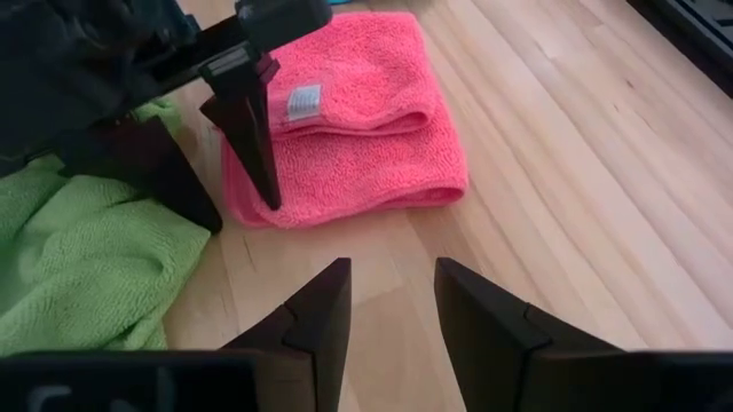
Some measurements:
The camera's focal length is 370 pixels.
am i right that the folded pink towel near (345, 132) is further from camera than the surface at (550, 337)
Yes
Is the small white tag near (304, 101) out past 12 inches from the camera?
No
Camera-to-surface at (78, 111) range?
4.7 inches
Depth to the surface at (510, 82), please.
11.1 inches
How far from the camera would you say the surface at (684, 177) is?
9.7 inches
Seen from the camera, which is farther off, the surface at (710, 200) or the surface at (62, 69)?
The surface at (710, 200)
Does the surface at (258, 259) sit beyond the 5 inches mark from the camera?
Yes
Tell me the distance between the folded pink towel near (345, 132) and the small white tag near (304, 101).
1.2 inches
